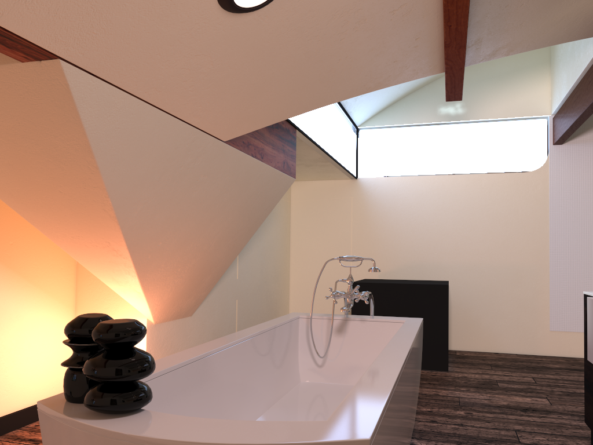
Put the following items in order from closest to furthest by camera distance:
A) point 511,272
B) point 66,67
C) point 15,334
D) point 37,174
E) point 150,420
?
1. point 150,420
2. point 66,67
3. point 37,174
4. point 15,334
5. point 511,272

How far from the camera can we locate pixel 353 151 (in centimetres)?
598

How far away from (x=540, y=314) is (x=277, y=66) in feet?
14.6

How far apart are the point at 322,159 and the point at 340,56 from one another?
8.26ft

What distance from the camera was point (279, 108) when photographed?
2438mm

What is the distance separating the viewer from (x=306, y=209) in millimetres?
6115

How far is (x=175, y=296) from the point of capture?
330cm

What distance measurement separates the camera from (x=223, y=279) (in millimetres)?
4356

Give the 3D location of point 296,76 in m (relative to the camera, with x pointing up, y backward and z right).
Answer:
(0.72, -2.22, 0.00)

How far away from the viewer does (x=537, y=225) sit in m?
5.38

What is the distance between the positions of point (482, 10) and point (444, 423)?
2318 millimetres

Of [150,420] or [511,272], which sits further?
[511,272]

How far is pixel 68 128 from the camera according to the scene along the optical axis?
1695mm

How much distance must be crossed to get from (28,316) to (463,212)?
4.33 m

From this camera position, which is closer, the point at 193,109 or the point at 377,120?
the point at 193,109

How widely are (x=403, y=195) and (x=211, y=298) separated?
8.87 ft

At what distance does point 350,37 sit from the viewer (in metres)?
2.12

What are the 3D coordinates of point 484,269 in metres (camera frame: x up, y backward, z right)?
(-0.29, -5.52, 2.02)

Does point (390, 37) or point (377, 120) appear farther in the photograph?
point (377, 120)

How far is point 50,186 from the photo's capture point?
79.9 inches

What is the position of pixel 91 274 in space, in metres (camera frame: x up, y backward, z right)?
(-0.21, -3.38, -1.35)

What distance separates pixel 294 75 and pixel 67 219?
46.1 inches

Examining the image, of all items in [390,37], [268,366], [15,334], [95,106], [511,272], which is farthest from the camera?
[511,272]
